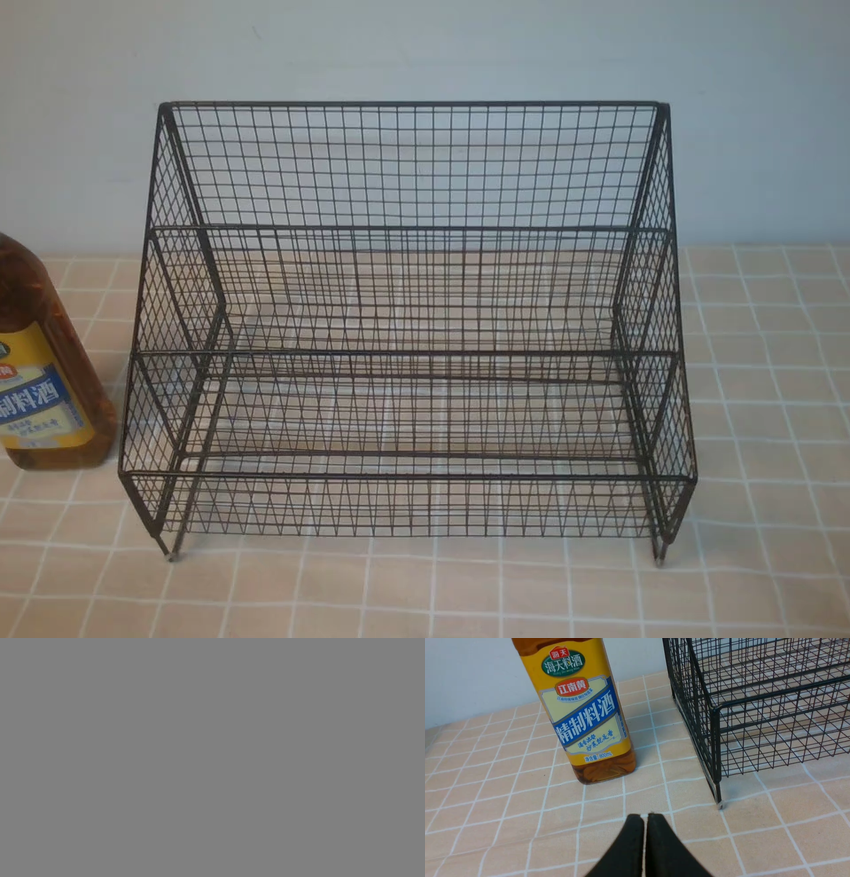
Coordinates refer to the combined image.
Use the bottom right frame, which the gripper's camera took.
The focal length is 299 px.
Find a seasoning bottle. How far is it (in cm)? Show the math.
Position in the image: (584, 704)
Edges: (547, 712), (617, 692)
Size in the image = sqrt((617 - 547)^2 + (712 - 692)^2) = 73 px
Actual size: about 7.8 cm
Depth = focal length * actual size / size in the image = 299 * 7.8 / 73 = 31.9 cm
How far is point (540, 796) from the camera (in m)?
0.393
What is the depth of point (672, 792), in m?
0.355
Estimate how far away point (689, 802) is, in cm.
33.8
